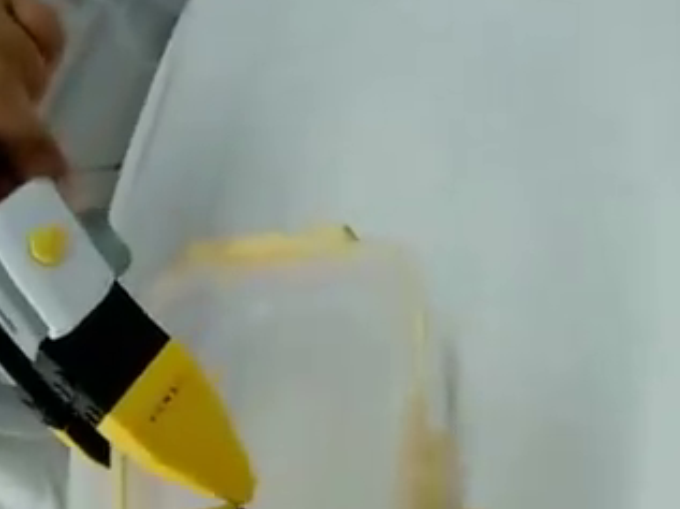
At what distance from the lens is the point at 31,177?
0.09 metres

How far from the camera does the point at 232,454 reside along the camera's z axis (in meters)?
0.10

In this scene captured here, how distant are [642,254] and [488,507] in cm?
12.7

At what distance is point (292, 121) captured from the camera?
257 mm

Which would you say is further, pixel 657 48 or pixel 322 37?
pixel 322 37

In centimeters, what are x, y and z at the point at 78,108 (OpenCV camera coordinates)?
(-20.7, -12.4, 31.0)

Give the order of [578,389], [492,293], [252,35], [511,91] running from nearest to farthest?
[578,389], [492,293], [511,91], [252,35]

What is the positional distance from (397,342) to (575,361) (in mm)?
77

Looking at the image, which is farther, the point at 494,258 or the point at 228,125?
the point at 228,125

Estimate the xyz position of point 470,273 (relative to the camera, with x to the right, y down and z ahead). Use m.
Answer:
(0.057, 0.008, 0.192)

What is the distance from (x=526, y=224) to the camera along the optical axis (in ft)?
0.63

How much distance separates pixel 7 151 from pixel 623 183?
0.23 meters

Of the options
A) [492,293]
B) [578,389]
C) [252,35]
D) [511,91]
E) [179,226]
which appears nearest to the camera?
[578,389]

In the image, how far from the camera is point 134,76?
0.34m

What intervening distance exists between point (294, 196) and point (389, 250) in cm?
6.2

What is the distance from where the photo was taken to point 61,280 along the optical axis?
0.08 m

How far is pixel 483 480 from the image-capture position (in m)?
0.16

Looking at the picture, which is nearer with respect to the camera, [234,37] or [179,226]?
[179,226]

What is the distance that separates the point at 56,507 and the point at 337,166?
0.29 meters

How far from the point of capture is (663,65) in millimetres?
191

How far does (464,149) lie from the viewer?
21.3 cm

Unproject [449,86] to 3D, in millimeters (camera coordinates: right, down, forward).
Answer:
(58, -91, 229)

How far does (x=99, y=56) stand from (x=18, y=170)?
308 mm
